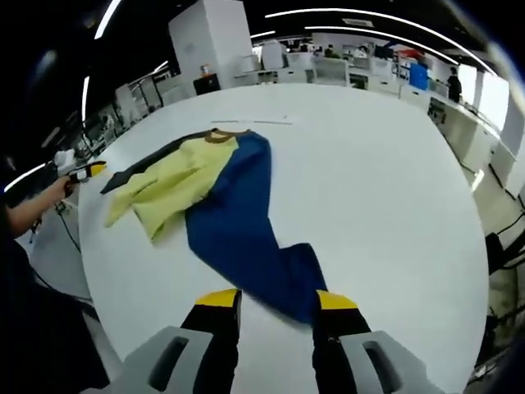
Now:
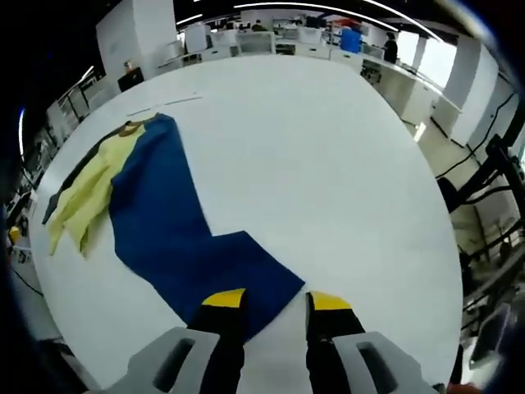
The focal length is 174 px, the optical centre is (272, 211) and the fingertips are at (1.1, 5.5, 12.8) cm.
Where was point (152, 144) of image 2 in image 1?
[248, 161]
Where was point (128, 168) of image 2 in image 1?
[223, 179]
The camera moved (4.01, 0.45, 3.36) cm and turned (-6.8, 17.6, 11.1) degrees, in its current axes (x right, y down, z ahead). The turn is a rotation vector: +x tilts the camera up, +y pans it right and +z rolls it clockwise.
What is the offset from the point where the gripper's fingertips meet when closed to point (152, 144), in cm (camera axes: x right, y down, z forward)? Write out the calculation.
Match in image 1: (248, 161)
Lens distortion: too large to triangulate
Estimated depth ≈ 20.2 cm
Right of the camera ≈ -18.0 cm
Down from the camera ≈ -10.1 cm
Offset = (right, down, depth) − fingertips = (-18.0, -10.1, 20.2) − (1.1, 5.5, 12.8) = (-19.1, -15.6, 7.4) cm
Would the fingertips close on that exact spot? no
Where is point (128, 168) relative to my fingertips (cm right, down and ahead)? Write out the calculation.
Match in image 1: (223, 179)
Lens distortion: too large to triangulate
Estimated depth ≈ 16.9 cm
Right of the camera ≈ -19.3 cm
Down from the camera ≈ -5.8 cm
Offset = (right, down, depth) − fingertips = (-19.3, -5.8, 16.9) − (1.1, 5.5, 12.8) = (-20.4, -11.3, 4.1) cm
Would the fingertips close on that exact spot? no
